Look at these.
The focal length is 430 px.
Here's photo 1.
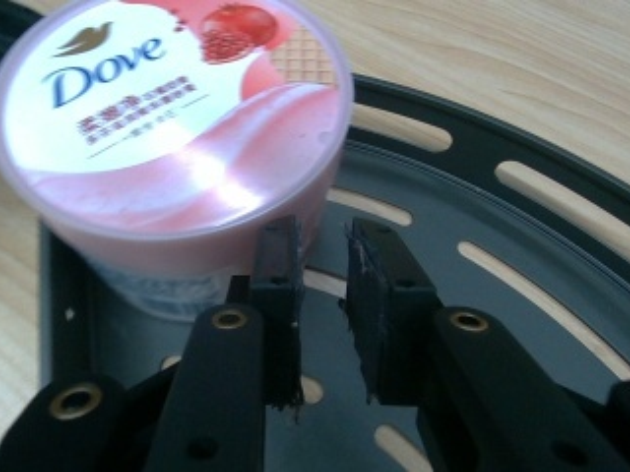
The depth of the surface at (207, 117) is 4.3 in.
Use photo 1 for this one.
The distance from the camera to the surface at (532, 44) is 9.7 in.
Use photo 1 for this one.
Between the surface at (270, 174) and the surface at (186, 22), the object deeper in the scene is the surface at (186, 22).
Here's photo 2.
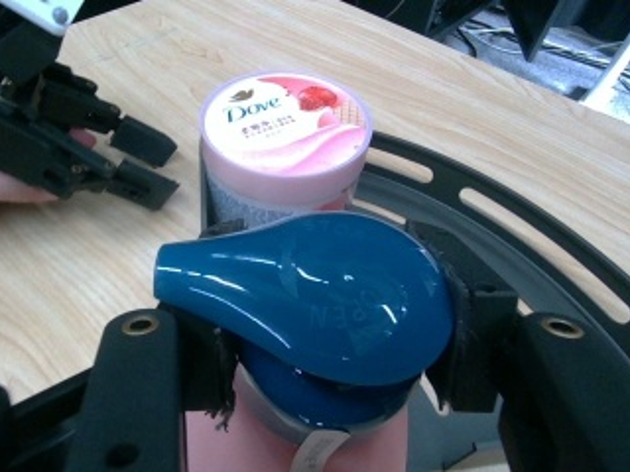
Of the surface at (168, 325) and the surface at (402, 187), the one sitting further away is the surface at (402, 187).
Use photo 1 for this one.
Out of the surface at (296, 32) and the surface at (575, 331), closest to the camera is the surface at (296, 32).
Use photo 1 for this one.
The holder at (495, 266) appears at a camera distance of 7.0 in.
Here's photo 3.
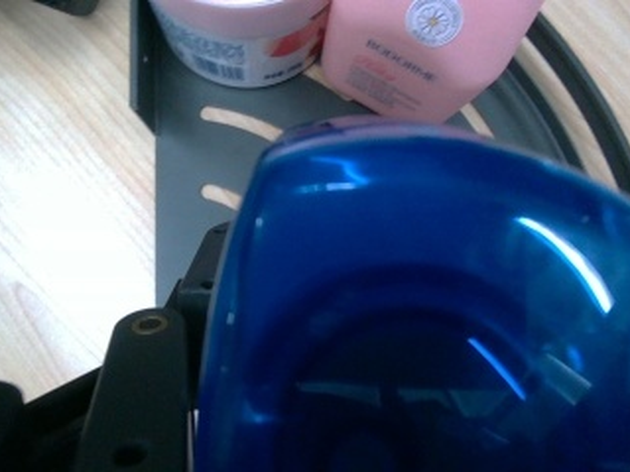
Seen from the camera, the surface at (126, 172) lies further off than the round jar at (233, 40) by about 1.5 in.
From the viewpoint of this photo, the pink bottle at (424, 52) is 6.0 in away.
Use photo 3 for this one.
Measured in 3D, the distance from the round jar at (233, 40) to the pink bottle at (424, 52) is 2.9 in.
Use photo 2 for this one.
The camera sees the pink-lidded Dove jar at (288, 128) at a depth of 9.1 in.
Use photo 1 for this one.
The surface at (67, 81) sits 4.3 in from the camera.
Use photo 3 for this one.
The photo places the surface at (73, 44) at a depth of 8.4 in.
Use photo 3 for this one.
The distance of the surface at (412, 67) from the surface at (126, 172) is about 5.6 in.
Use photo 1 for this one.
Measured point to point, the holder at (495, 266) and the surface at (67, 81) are 6.4 in apart.
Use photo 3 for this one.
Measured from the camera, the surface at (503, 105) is 9.1 in away.
